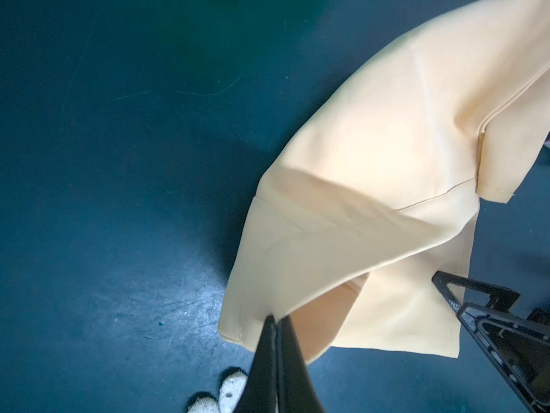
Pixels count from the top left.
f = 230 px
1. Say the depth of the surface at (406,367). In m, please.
0.273
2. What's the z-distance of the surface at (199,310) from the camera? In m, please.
0.197
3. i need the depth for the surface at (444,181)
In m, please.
0.249
